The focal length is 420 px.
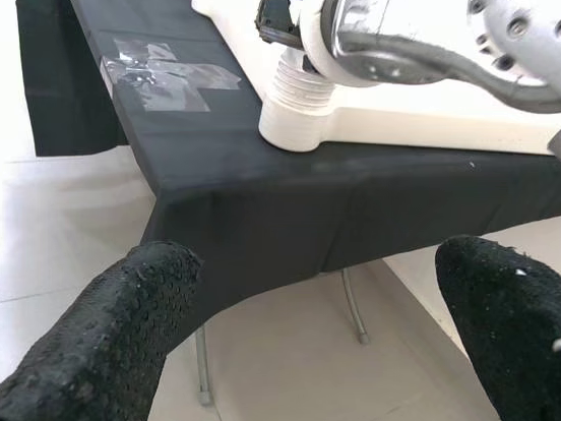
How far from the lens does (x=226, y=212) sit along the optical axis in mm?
283

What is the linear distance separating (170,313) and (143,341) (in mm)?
13

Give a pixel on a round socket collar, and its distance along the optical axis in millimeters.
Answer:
(297, 119), 311 millimeters

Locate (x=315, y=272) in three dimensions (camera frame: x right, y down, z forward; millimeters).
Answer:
(31, 56, 372)

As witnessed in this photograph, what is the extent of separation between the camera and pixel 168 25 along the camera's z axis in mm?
453

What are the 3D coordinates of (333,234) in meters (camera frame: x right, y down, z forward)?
(0.045, 0.021, 0.354)

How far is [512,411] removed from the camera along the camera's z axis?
2.76 inches

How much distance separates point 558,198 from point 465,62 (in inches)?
18.41

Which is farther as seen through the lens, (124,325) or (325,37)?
(325,37)

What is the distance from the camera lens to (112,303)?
6.7cm

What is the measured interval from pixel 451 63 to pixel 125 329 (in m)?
0.17

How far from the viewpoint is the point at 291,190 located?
302 mm

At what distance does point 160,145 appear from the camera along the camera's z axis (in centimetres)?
28.8

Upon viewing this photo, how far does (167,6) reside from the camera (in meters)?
0.50

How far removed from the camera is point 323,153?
1.114 ft

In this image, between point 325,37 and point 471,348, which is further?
point 325,37

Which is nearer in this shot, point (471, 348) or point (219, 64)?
point (471, 348)

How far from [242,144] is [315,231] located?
92 millimetres
